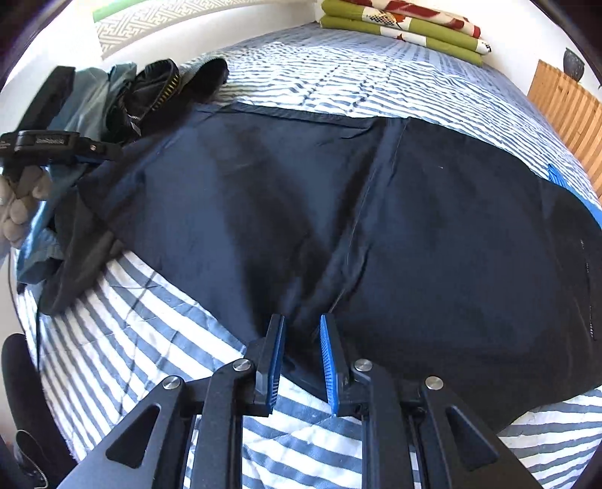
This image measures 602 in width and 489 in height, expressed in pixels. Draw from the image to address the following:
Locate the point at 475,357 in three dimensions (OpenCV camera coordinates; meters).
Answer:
(0.116, 0.066, 0.113)

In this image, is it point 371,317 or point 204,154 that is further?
point 204,154

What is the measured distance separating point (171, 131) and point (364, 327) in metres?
0.292

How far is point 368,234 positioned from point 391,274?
0.107 ft

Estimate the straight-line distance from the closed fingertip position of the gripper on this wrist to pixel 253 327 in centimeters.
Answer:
3.1

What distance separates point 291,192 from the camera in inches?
6.80

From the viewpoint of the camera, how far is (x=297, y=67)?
0.344 meters

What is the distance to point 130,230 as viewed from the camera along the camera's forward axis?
0.173 m

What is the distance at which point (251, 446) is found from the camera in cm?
10.5

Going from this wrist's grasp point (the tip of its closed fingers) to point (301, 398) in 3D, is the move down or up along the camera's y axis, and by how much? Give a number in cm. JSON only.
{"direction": "down", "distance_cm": 4.4}

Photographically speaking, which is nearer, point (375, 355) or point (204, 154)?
point (375, 355)

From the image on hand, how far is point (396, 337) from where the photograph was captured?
131 mm

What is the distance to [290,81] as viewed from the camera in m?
0.303

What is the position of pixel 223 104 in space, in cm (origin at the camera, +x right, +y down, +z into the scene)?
(-11.6, -23.0, 27.3)

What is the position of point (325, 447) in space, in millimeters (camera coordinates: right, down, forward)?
(14, 109, 103)

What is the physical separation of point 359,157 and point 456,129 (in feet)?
0.606

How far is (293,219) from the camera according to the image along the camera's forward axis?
6.51 inches

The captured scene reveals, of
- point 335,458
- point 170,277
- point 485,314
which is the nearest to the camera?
point 335,458

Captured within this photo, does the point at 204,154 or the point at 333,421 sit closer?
the point at 333,421

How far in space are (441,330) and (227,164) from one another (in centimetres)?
21.1

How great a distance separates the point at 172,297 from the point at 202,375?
62mm

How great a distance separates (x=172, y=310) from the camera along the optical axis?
0.482 feet

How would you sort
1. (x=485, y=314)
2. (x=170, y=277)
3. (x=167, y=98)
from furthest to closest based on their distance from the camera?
(x=167, y=98)
(x=170, y=277)
(x=485, y=314)

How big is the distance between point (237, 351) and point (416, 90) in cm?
44.6

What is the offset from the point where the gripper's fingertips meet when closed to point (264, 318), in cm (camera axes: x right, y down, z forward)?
(-2.4, -0.1, 0.9)

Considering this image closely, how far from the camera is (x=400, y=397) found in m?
0.061

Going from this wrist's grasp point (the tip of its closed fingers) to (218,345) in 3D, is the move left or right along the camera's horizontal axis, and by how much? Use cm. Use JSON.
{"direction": "left", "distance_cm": 5.5}
